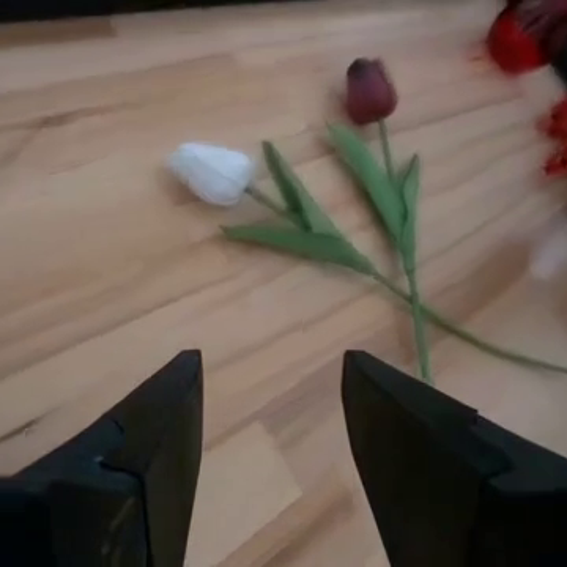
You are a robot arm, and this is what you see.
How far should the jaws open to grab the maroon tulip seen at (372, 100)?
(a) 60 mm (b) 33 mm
(b) 33 mm
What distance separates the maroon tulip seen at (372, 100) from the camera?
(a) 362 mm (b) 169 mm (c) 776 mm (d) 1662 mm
(a) 362 mm
